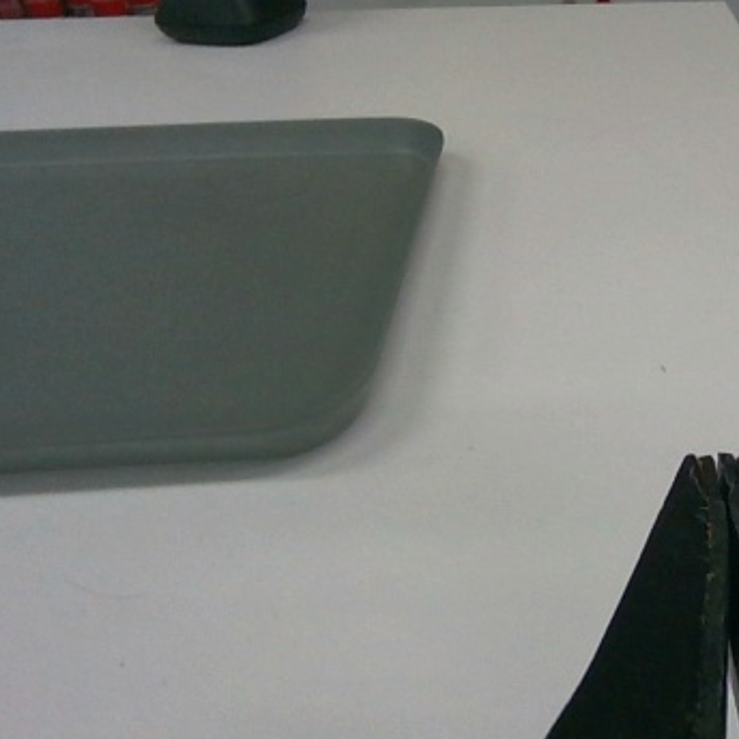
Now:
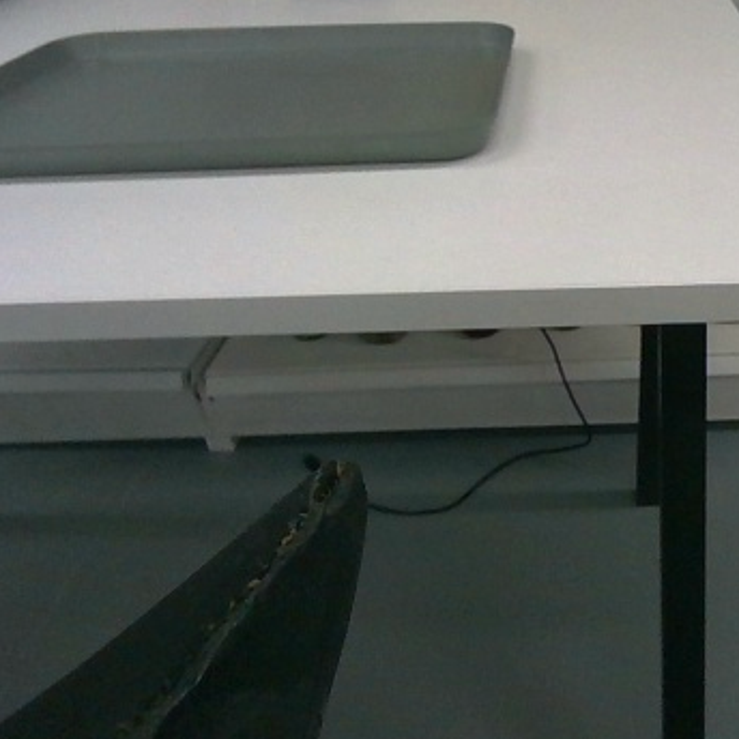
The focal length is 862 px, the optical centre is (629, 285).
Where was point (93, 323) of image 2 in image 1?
out of view
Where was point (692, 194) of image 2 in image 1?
hidden
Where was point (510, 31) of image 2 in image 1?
[436, 132]
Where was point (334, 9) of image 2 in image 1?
[217, 72]
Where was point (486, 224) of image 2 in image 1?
[324, 664]
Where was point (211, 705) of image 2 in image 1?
on the gripper
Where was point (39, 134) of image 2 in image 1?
out of view
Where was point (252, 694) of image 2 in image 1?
on the gripper
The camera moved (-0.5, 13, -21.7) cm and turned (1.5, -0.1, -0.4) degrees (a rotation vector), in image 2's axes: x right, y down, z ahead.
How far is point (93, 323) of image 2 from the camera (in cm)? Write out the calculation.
Same point in image 1: out of view, so can't triangulate
Depth: about 37.2 cm
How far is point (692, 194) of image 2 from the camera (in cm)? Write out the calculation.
Same point in image 1: hidden, so can't triangulate
Depth: about 46.0 cm
